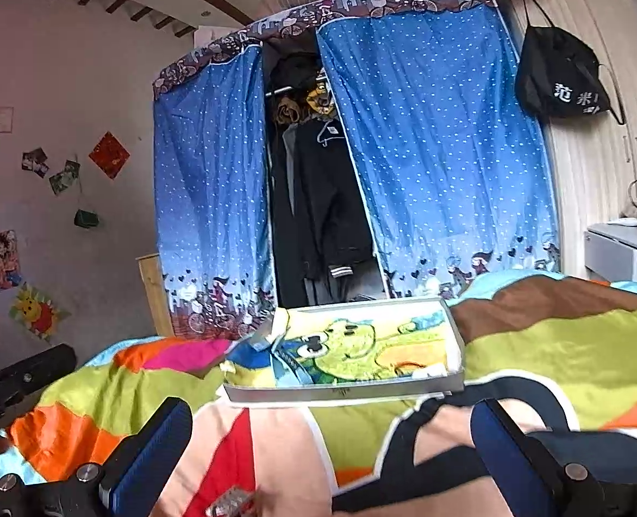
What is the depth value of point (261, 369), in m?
around 0.536 meters

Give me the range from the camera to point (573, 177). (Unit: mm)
around 903 millimeters

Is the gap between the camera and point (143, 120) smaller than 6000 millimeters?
yes

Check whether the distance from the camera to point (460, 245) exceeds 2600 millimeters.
no

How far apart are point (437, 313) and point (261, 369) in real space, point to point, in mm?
around 334 millimeters

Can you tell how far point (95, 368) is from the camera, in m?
around 0.688 meters

